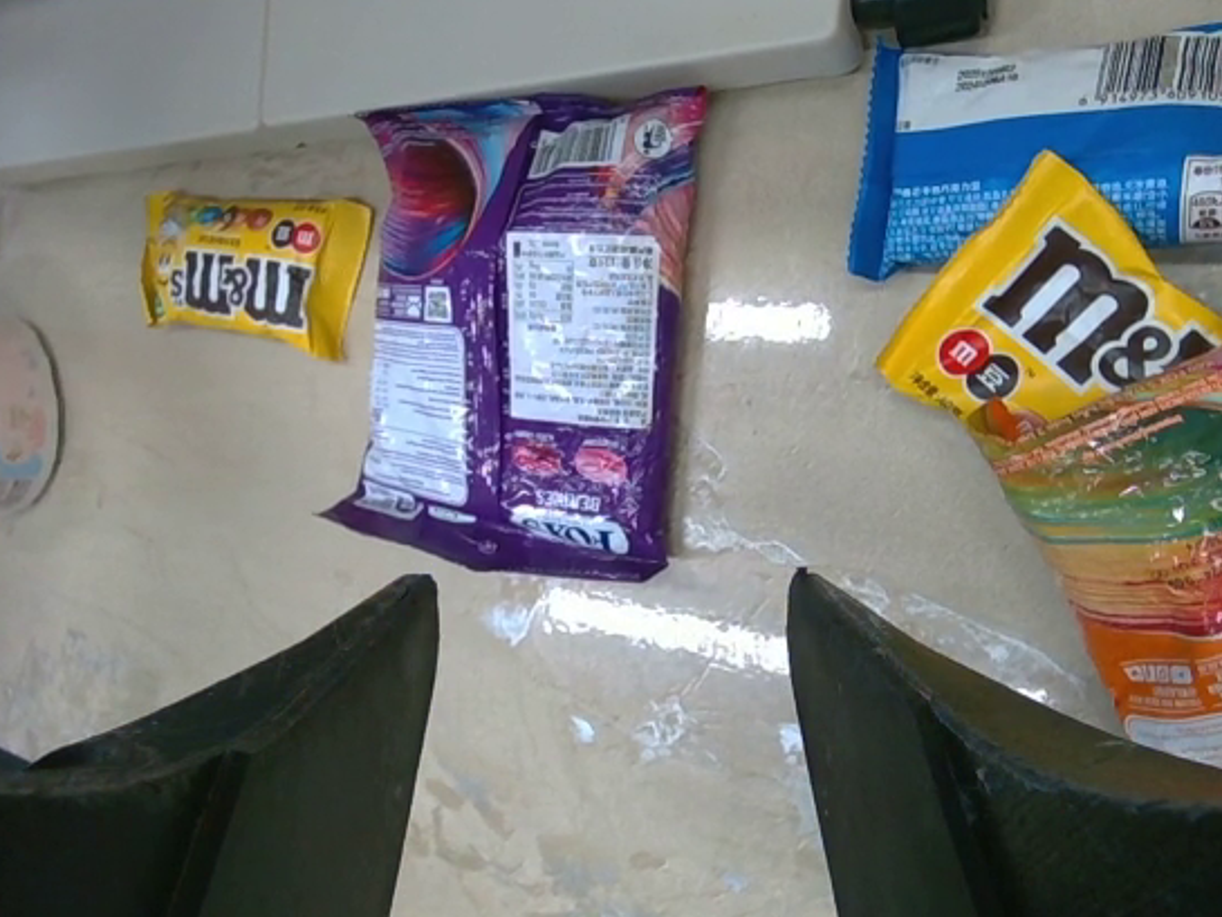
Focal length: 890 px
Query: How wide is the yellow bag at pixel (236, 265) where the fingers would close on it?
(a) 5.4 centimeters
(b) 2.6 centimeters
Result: a
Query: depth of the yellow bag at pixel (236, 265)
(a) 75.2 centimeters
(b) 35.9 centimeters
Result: b
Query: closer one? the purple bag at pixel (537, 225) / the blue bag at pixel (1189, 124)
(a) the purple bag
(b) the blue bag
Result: b
